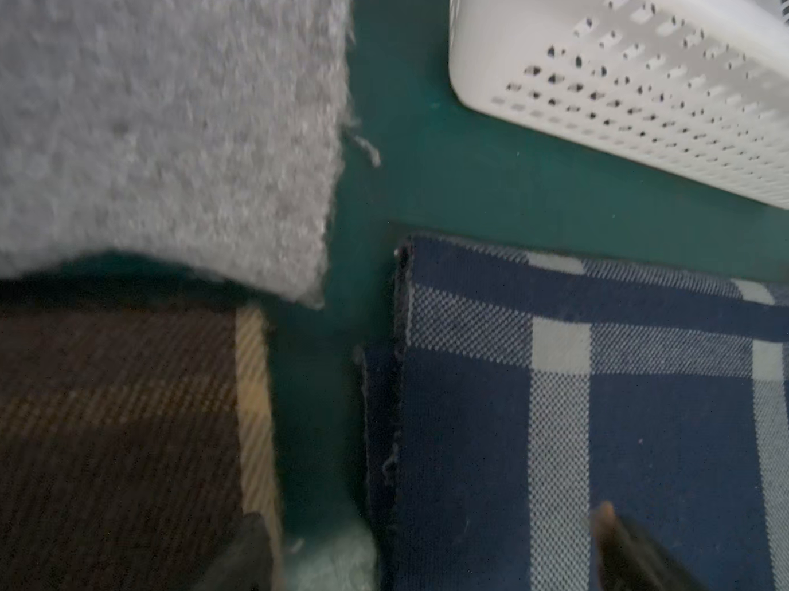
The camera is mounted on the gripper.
Image-frame vertical shift to point the fingers at the white perforated plastic basket at pixel (678, 78): Up.
lateral gap from the fingertips to the white perforated plastic basket at pixel (678, 78): Right 8.6 cm.
axial distance tip to the white perforated plastic basket at pixel (678, 78): 9.8 cm.
